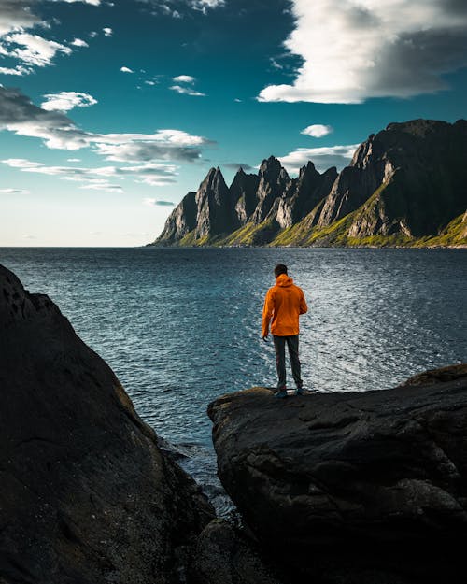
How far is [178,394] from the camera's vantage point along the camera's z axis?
27.6 metres

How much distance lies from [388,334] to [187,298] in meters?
37.2

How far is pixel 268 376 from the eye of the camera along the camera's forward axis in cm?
3100

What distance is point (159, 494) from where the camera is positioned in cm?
1174

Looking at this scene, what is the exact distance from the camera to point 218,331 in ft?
153

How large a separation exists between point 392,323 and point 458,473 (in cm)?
4148

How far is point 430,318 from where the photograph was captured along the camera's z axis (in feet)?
169

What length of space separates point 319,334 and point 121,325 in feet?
69.1

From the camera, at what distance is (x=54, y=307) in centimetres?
1365

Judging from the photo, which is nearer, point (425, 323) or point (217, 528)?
point (217, 528)

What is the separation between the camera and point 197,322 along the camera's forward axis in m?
51.2

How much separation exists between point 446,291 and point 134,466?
7645cm

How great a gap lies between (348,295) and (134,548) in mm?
68476

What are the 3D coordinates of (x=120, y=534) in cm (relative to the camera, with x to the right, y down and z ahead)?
(-247, 528, 982)

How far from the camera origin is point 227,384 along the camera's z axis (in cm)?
2944

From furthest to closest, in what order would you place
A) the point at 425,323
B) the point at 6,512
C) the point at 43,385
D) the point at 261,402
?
1. the point at 425,323
2. the point at 261,402
3. the point at 43,385
4. the point at 6,512

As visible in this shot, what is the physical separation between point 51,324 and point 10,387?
2950 mm

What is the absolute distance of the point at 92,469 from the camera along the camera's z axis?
35.3ft

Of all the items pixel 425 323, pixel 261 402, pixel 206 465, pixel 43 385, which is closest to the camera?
pixel 43 385

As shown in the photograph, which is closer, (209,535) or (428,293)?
(209,535)

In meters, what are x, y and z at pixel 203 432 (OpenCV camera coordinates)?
(-1.51, 6.97, 22.47)

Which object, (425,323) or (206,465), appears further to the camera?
(425,323)

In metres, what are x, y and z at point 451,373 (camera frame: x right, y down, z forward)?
(6.49, 2.42, 13.45)
